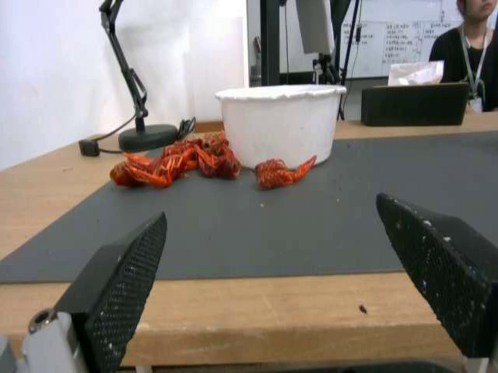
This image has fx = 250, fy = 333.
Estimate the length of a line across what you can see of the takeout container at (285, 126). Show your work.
Real span ≈ 18.0 cm
Opposite edges: (224, 128), (335, 125)
Span in pixels = √((335 - 224)² + (128 - 125)²) = 111 px
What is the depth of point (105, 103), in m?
0.767
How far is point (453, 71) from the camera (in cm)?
161.0
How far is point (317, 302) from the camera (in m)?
0.172
